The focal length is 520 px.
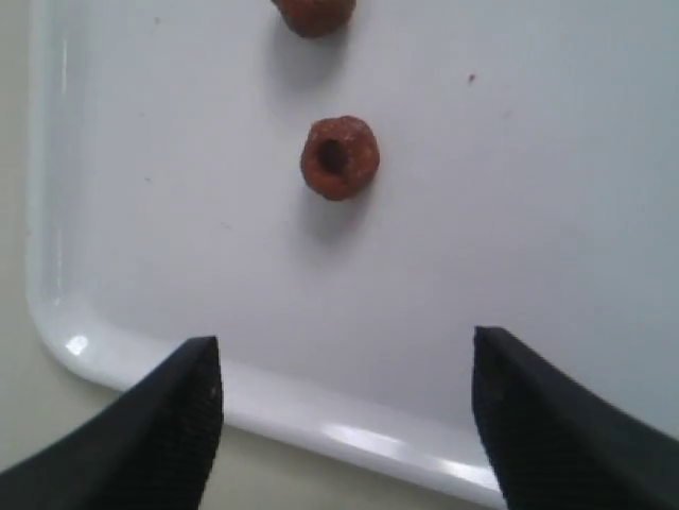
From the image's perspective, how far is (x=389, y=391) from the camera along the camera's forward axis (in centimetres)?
18.3

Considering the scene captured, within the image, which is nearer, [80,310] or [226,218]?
[226,218]

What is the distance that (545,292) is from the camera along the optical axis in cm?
16.4

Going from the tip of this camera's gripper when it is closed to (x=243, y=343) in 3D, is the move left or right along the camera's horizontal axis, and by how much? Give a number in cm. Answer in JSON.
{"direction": "left", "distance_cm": 3.6}

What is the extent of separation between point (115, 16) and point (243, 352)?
0.123m

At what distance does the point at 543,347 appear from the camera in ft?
0.551

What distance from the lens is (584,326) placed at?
16.4 centimetres

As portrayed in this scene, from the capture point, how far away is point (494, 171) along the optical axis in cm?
15.9

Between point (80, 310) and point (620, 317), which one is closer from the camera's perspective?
point (620, 317)

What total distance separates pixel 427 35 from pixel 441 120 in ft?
0.082

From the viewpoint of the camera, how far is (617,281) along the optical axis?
0.521 ft

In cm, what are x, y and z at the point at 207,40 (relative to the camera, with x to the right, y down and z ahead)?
(-4.2, -6.1, 17.0)

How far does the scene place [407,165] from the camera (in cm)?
16.4

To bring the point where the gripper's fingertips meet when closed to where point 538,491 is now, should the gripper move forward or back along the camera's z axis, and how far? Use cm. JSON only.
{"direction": "back", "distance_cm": 3.3}

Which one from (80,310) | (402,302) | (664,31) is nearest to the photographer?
(664,31)

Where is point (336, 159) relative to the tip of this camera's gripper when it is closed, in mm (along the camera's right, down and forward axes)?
(-2, -52, 32)

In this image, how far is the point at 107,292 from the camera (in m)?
0.200

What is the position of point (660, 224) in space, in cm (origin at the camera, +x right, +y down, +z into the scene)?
(9.4, -0.2, 15.3)

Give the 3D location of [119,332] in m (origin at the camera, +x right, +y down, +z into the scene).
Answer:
(-0.084, 0.039, 0.203)

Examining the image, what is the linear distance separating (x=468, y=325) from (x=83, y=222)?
0.143 metres

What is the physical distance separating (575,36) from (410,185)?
0.062 meters

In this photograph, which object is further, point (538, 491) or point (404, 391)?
point (404, 391)

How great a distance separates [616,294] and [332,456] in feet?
0.363

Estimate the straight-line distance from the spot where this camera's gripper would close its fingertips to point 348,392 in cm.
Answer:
7.1

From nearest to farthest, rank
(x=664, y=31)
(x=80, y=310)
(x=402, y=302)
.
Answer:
(x=664, y=31), (x=402, y=302), (x=80, y=310)

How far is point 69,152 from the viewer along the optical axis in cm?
18.8
